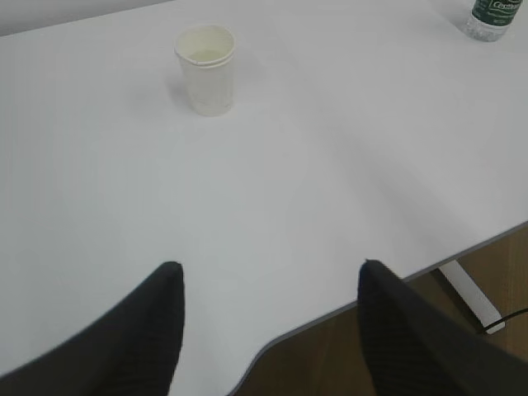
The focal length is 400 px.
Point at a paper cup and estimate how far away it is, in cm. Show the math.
Location: (208, 69)
Edges: (204, 25), (204, 115)
Apparent size = 115 - 25 = 90 px
Physical size ≈ 10.3 cm
Depth = focal length * physical size / apparent size = 400 * 10.3 / 90 = 45.8 cm
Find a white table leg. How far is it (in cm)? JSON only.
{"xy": [467, 293], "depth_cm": 113.0}
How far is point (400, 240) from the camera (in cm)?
39.3
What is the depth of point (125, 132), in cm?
48.1
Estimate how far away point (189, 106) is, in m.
0.51
